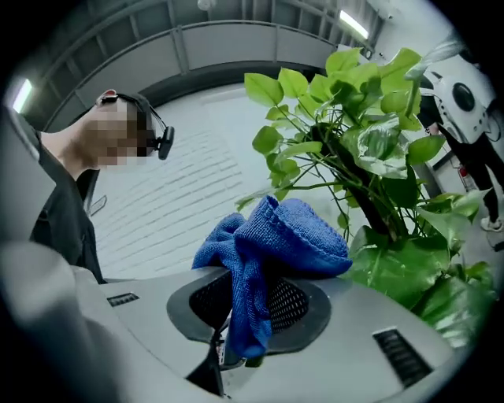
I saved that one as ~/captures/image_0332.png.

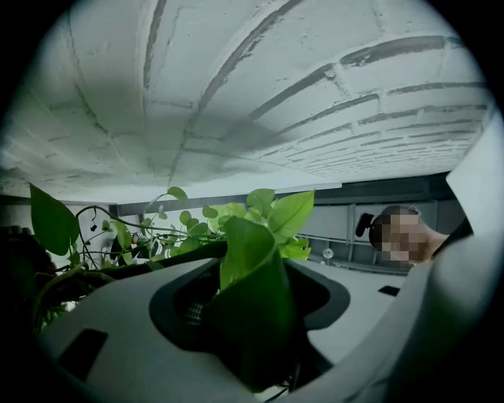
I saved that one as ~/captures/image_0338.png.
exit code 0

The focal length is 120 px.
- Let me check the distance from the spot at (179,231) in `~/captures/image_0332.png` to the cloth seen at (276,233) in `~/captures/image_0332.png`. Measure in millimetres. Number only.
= 615
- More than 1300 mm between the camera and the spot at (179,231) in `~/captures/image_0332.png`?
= No
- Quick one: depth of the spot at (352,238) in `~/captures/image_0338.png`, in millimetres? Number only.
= 1492
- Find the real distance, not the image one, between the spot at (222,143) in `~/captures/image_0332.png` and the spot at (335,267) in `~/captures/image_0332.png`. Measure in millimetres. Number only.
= 897
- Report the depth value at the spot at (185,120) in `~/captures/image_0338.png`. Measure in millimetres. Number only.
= 133
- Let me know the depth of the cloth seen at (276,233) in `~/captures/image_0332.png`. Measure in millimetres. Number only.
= 78
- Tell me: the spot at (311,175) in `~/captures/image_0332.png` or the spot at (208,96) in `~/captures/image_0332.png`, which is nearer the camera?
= spot at (311,175) in `~/captures/image_0332.png`
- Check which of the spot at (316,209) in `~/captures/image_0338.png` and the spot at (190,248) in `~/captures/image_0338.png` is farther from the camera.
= spot at (316,209) in `~/captures/image_0338.png`
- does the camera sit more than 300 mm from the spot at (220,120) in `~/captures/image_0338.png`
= No
